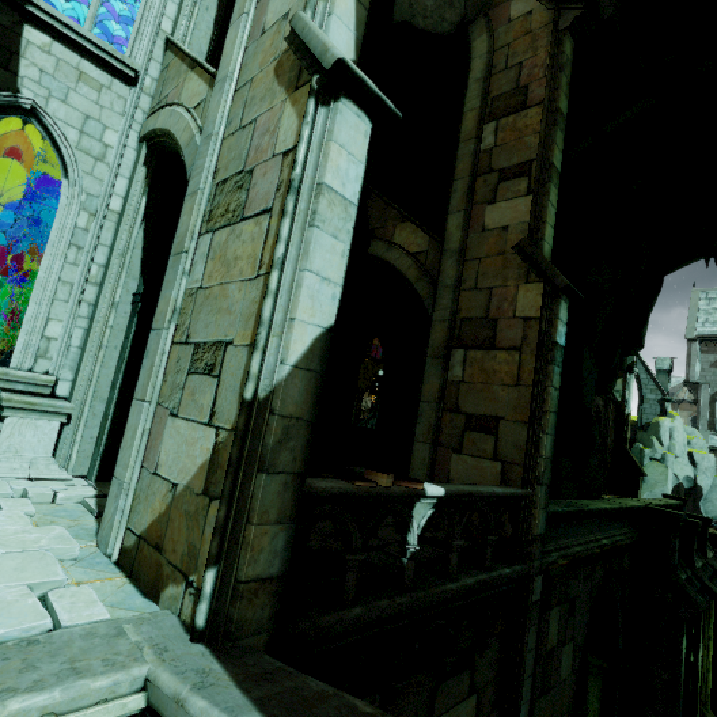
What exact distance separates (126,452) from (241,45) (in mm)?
5283

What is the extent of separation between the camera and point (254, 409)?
360cm

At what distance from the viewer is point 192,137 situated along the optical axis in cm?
616

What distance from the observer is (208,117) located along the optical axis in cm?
566

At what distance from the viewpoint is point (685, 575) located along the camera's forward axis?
51.6 ft

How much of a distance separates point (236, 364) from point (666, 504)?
63.5ft

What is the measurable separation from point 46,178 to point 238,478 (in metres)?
16.2

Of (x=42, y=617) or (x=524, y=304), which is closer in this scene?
(x=42, y=617)

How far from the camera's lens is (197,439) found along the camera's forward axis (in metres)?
4.11

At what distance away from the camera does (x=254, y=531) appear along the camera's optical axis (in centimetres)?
347

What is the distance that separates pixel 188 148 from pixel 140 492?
4.73 metres

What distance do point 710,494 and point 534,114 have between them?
126ft

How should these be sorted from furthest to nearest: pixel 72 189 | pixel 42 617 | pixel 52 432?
pixel 72 189 > pixel 52 432 > pixel 42 617

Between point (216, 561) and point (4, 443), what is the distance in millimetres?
5406

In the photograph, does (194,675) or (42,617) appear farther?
(42,617)

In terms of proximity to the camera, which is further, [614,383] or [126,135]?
[614,383]

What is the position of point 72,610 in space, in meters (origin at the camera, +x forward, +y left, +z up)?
(3.43, 2.24, -1.97)

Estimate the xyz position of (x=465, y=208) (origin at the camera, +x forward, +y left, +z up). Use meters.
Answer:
(9.78, -2.41, 3.41)

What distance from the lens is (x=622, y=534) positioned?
12.8 metres

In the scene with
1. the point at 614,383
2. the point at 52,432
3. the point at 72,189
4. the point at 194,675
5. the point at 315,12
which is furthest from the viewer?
the point at 614,383

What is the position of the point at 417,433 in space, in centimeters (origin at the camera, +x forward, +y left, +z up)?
(933, -125, -159)

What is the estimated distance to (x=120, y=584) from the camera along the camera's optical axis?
4194 millimetres

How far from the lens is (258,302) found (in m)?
3.92
